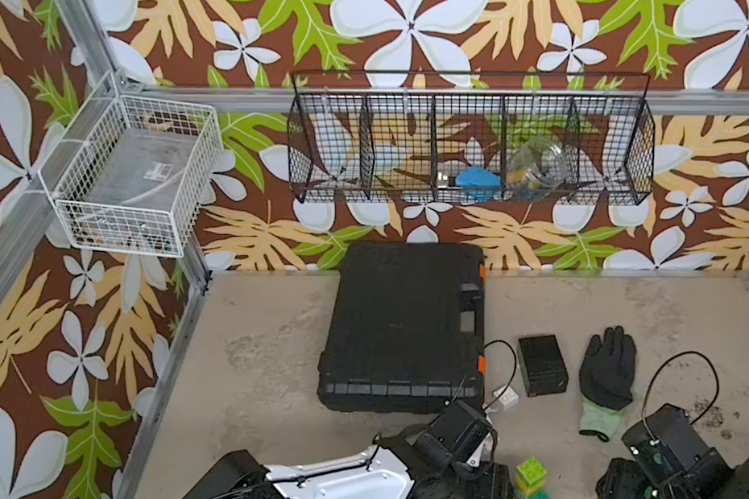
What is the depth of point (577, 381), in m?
1.05
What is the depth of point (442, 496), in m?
0.75
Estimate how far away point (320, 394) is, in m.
0.98
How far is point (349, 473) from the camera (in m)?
0.57
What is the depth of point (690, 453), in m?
0.58
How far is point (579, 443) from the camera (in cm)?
98.7
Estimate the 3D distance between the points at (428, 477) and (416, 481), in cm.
2.1
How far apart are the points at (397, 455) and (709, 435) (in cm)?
61.2
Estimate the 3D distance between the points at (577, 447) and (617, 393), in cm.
12.2
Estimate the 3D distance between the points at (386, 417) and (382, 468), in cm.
39.1
